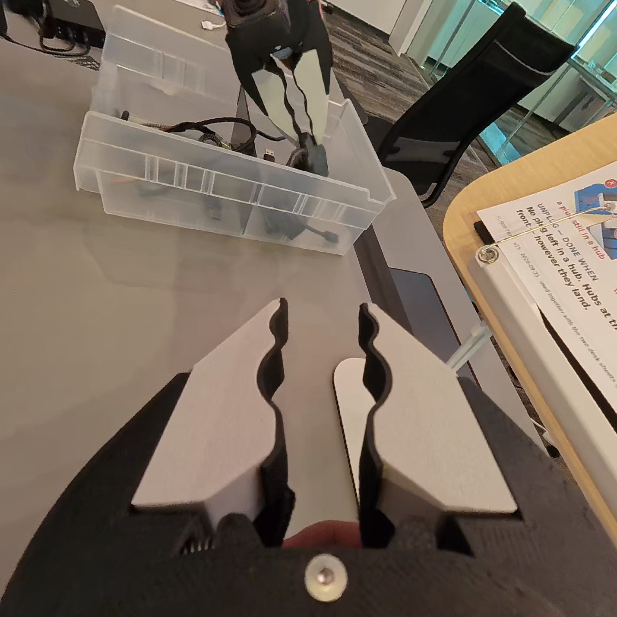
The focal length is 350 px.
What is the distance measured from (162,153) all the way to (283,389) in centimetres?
22.2

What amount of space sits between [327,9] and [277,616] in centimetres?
543.2

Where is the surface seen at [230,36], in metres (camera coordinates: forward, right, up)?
(0.270, -0.054, 0.190)

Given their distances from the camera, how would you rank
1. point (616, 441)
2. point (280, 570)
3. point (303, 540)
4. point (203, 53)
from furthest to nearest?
point (203, 53) → point (303, 540) → point (616, 441) → point (280, 570)

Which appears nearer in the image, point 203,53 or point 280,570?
point 280,570

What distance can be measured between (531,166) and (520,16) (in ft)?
2.87

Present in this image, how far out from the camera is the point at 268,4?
0.26 metres

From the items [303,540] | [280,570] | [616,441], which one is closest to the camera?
[280,570]

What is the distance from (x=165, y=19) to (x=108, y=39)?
20.90 inches

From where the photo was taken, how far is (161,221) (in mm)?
371

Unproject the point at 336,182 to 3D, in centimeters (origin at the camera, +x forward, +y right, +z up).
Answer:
(35.2, 2.9, 12.0)

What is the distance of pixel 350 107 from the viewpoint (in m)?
0.47

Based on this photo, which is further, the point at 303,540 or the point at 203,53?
the point at 203,53

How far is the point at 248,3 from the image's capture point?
26.1 centimetres

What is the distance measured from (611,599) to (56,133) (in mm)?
516

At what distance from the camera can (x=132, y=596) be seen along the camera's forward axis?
1.78 inches

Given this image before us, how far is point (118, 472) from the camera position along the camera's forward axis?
0.220 ft

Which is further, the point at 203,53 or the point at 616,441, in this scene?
the point at 203,53

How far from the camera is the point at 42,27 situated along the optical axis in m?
0.60

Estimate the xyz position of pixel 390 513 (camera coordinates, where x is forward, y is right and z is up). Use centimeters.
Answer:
(6.9, 1.7, -4.4)

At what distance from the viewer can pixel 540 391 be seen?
0.595 feet

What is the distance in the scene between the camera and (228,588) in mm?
45
